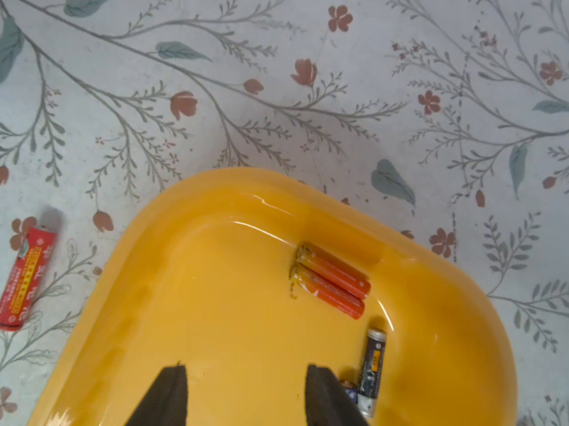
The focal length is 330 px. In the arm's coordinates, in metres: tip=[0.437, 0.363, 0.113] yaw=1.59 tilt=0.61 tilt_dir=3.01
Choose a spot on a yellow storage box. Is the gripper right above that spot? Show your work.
Yellow storage box: at (215, 301)
Going straight down, the gripper lands at: (230, 323)
Offset right in the image ≈ -0.009 m
Offset up in the image ≈ 0.011 m
Image right, in the arm's axes = (cos(yaw), sin(yaw)) = (cos(1.59), sin(1.59)) = (-0.019, 1.000)
Image up, in the arm's axes = (-sin(yaw), cos(yaw)) = (-1.000, -0.019)
Move = offset right × image right + offset up × image up = -0.009 × (-0.019, 1.000) + 0.011 × (-1.000, -0.019) = (-0.011, -0.009) m
Target = tip + move = (0.437, 0.363) + (-0.011, -0.009) = (0.426, 0.354) m
Distance to move = √((-0.011)² + (-0.009)²) = 0.014 m
Lined up (within 0.02 m)? 0.014 < 0.02, so yes
